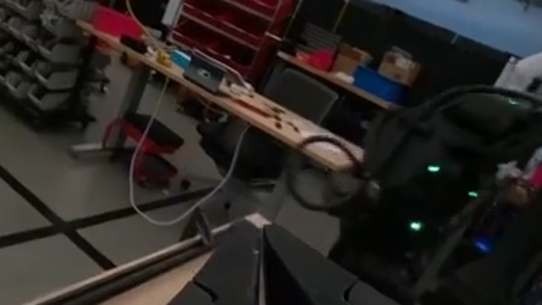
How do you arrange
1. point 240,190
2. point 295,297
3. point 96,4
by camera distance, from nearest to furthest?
point 295,297, point 96,4, point 240,190

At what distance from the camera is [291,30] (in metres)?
4.491

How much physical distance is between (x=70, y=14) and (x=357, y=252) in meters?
2.768

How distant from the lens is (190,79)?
227.9cm

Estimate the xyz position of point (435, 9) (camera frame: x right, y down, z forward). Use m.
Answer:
(1.521, -1.333, 4.485)

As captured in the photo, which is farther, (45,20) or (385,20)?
(385,20)

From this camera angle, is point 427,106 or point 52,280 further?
point 52,280

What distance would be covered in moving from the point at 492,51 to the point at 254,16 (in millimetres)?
2066

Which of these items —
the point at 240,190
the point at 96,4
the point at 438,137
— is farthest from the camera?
the point at 240,190

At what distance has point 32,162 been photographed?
2479 mm

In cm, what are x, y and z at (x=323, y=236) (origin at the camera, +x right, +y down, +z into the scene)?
(35.8, 59.3, 322.8)

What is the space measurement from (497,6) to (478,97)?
14.740 ft

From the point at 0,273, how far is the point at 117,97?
2.620 m

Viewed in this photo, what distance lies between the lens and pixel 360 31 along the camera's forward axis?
436.6cm

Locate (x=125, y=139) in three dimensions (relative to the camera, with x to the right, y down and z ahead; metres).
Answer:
(-0.997, -0.086, 3.027)

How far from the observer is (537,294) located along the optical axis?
3.262 m

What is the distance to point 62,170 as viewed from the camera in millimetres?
2543

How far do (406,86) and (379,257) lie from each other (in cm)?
373.9

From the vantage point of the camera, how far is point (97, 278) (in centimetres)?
51.9

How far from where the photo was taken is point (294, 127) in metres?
2.304

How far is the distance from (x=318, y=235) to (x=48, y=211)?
181.4 cm

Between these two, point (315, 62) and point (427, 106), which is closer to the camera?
point (427, 106)

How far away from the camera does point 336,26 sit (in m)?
4.429
